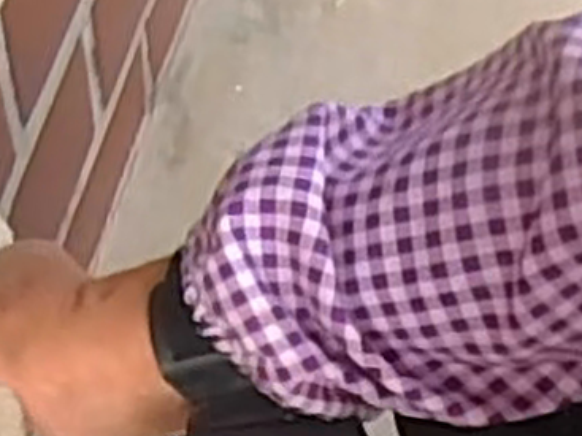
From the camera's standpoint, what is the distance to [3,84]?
1.990ft

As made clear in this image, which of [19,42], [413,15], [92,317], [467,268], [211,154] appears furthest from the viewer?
[413,15]

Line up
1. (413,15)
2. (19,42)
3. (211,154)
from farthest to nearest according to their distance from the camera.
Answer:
(413,15)
(211,154)
(19,42)

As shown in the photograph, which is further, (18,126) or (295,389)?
(18,126)

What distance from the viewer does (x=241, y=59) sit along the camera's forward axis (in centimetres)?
98.3

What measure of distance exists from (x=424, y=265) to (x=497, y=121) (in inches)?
1.73

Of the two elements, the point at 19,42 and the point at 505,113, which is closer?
the point at 505,113

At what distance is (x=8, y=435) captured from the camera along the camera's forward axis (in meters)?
0.494

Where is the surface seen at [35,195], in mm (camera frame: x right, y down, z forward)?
(-155, -14, 742)

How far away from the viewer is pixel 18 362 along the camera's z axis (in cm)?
42.7

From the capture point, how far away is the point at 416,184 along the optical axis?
1.154ft

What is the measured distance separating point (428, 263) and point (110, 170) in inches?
21.43

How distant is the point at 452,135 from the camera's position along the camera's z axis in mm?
350

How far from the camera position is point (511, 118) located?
0.340 metres

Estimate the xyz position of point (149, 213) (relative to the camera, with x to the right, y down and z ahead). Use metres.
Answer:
(-0.101, -0.003, 0.880)

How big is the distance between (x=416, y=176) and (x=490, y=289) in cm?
3.8

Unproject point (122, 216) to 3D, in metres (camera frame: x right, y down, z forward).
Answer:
(-0.121, -0.001, 0.883)

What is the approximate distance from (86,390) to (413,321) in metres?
0.127

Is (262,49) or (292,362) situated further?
(262,49)

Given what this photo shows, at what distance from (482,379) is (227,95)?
613mm

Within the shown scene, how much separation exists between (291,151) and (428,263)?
0.183 ft

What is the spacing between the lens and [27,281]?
1.458 feet

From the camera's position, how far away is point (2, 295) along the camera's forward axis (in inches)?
17.47
